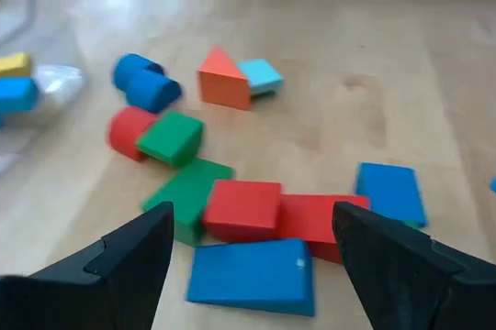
**Is the separation between the flat blue block @ (253,276) and the tool tip below 2 centimetres? (yes/no)**
No

